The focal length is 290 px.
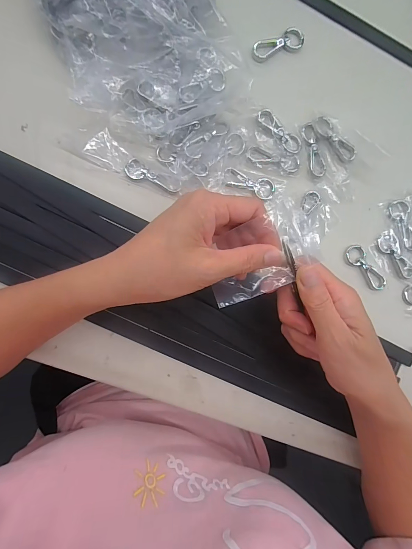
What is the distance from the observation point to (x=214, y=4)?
0.267 meters

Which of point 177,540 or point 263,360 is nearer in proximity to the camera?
point 177,540

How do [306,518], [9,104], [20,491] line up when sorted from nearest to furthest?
1. [20,491]
2. [306,518]
3. [9,104]

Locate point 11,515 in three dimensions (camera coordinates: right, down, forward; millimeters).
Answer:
(-112, 139, 168)

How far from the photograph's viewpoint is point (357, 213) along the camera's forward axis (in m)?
0.320

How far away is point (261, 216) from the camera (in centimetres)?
21.6

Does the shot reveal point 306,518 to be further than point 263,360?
No

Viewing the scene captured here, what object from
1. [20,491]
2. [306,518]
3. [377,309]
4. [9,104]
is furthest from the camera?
[377,309]

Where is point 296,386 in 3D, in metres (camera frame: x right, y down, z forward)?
(0.092, 0.114, 0.298)

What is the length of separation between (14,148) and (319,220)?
309 millimetres

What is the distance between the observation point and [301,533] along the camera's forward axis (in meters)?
0.218

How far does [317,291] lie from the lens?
222 millimetres

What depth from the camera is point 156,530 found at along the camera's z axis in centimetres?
18.9

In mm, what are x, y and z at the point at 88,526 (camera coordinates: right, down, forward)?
(-69, 149, 172)

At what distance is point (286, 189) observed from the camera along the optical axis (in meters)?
0.308

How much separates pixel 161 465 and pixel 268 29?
16.63 inches

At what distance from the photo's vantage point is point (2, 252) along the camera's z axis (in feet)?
0.889

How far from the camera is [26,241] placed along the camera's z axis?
272mm

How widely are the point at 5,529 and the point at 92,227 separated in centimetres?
22.0

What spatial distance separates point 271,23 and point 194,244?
0.268m

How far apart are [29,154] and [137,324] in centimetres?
19.2

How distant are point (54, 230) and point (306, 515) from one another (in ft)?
1.088
